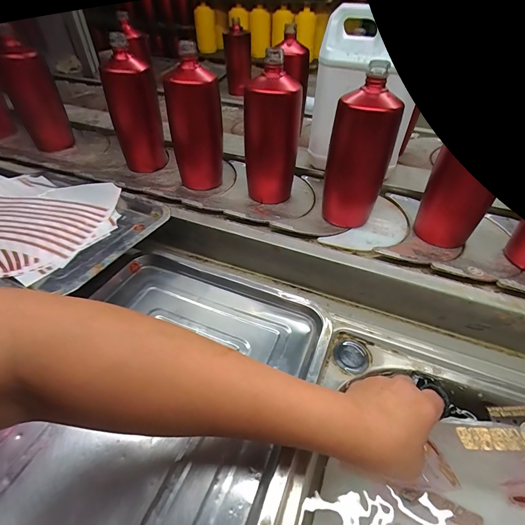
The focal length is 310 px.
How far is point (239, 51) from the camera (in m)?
0.96
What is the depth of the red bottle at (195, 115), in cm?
50.2
